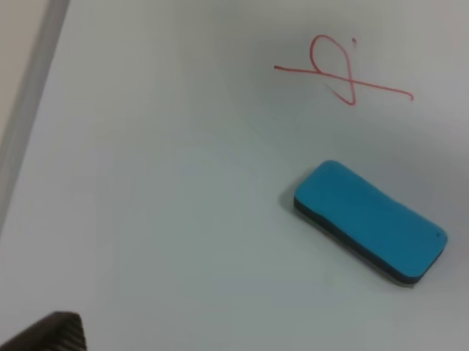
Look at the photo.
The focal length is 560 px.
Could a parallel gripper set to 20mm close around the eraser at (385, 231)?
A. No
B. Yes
A
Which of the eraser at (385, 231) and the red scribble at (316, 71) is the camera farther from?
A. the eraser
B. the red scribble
B
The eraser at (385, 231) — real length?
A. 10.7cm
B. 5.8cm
A
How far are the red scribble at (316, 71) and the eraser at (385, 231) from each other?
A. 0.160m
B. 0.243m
A
